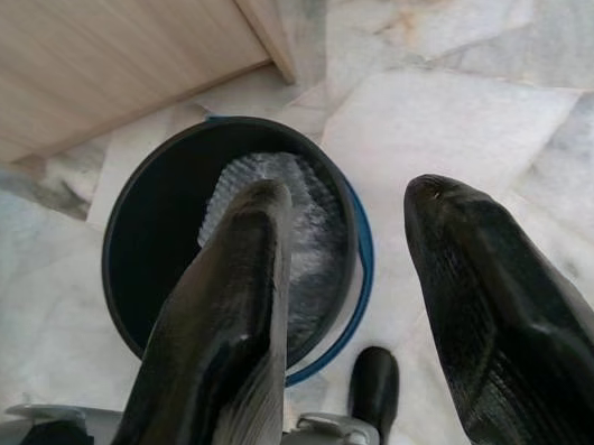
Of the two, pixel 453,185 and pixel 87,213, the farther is pixel 87,213.
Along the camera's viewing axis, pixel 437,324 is 81 millimeters out.
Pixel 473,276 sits 63 millimeters from the camera.
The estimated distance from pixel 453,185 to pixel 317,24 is 836 millimeters.
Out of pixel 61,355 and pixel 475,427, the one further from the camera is pixel 61,355.
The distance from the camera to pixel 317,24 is 835 millimeters.
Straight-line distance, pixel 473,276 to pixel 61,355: 960 millimeters.
